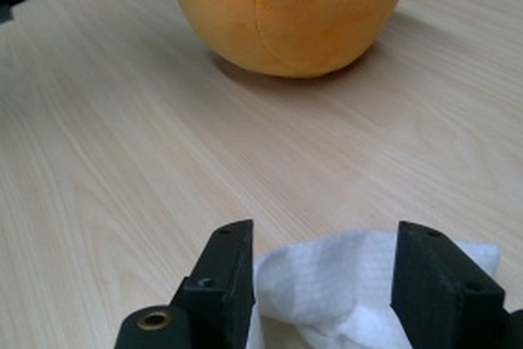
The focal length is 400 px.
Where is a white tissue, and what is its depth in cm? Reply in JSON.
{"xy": [325, 275], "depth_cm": 14.5}
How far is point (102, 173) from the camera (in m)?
0.25
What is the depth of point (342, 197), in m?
0.20
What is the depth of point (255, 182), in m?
0.22
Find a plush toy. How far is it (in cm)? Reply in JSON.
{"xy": [284, 38], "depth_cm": 21.1}
